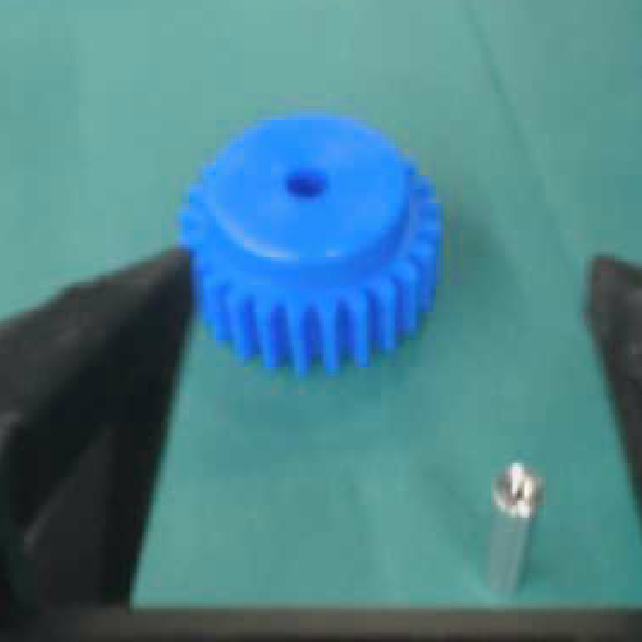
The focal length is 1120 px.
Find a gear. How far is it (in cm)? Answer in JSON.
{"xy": [308, 237], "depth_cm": 31.3}
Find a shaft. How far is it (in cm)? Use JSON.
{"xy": [514, 522], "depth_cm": 26.7}
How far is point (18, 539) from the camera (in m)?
0.095
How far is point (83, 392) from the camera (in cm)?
10.7
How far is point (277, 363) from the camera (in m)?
0.332
